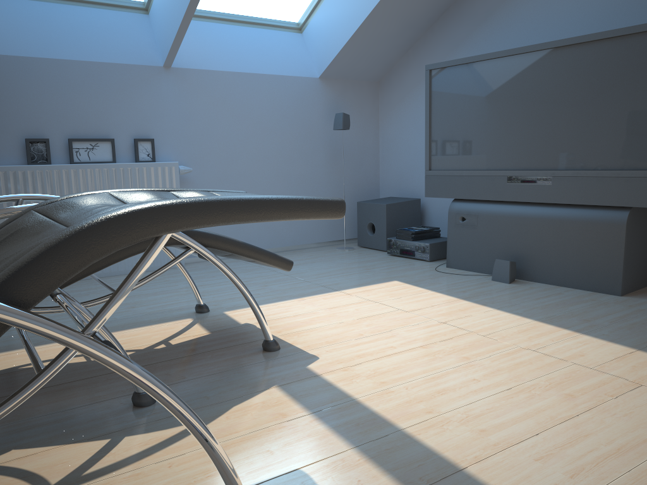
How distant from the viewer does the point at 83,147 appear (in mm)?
3877

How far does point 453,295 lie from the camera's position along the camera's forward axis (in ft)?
10.6

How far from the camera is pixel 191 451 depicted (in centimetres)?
154

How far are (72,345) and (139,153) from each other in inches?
132

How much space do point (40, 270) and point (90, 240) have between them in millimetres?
96

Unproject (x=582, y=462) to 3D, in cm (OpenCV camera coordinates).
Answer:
(67, 57, 144)

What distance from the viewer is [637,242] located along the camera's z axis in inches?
125

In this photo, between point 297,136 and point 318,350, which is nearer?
point 318,350

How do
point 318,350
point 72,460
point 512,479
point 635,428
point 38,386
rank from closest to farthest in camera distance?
point 38,386 → point 512,479 → point 72,460 → point 635,428 → point 318,350

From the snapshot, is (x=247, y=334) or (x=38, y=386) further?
(x=247, y=334)

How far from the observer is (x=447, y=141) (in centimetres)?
397

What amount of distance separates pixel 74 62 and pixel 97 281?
2.23m

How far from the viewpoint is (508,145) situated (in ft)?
11.8

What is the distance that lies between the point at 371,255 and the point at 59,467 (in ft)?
11.0

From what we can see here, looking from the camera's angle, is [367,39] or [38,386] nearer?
[38,386]

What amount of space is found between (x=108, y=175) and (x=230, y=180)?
3.25ft

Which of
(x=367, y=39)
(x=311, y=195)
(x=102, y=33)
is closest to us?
(x=102, y=33)

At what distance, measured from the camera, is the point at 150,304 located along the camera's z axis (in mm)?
3184

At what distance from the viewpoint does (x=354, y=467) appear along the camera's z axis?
4.75ft

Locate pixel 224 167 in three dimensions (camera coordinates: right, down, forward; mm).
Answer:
(-799, -610, 4527)

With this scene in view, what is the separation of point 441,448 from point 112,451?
0.91m

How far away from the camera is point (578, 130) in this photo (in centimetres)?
324

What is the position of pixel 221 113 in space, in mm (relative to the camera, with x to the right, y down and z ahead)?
(-812, -1028, 4459)
